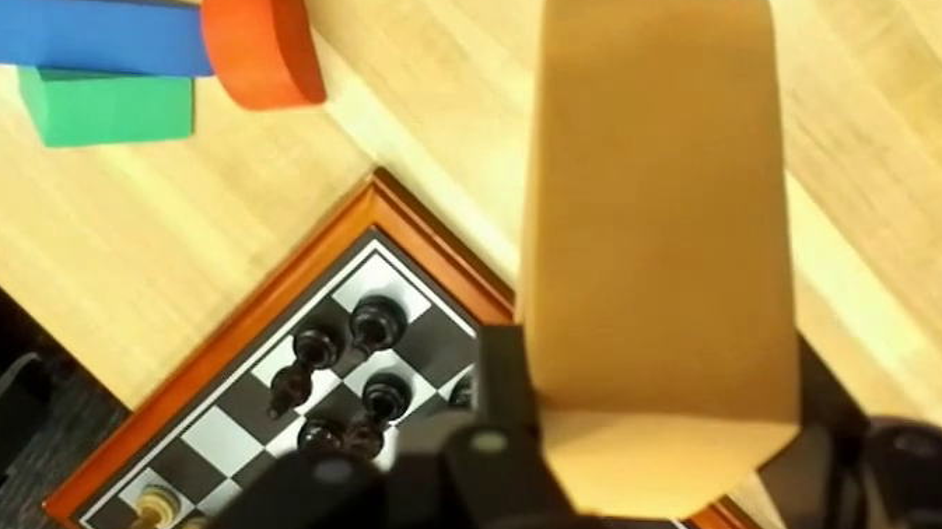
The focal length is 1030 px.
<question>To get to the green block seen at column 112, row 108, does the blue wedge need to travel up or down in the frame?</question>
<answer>Down</answer>
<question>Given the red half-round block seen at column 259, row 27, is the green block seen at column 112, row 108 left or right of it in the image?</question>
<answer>Left</answer>
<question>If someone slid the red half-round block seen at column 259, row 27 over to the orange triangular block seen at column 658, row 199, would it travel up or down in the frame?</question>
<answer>Down</answer>
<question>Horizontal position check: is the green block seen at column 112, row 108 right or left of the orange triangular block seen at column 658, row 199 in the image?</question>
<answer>Left</answer>
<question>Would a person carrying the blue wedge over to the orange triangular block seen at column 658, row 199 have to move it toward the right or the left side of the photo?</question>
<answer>Right</answer>
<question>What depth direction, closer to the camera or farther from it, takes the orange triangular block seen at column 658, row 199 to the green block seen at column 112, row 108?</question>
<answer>Farther</answer>
